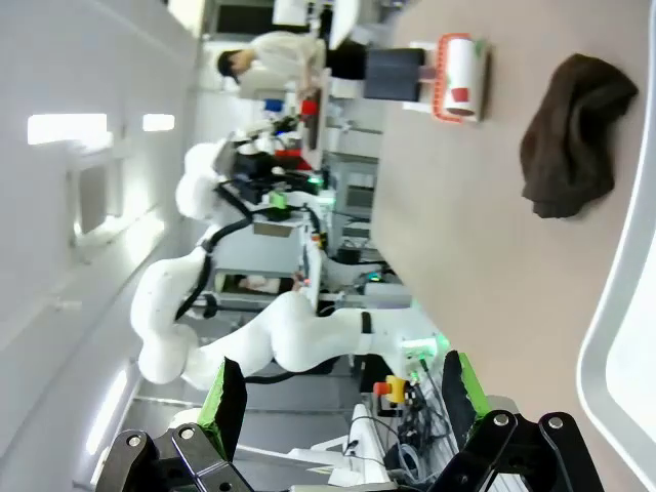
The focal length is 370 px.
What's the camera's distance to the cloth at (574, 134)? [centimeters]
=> That's 24.3 centimeters.
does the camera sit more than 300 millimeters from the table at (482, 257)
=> yes
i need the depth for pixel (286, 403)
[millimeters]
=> 3364 millimeters from the camera.
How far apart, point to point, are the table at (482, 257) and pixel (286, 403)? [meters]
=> Looks like 3.283 meters.
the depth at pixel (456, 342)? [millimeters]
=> Roughly 517 millimeters.
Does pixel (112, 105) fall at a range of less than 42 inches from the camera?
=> no
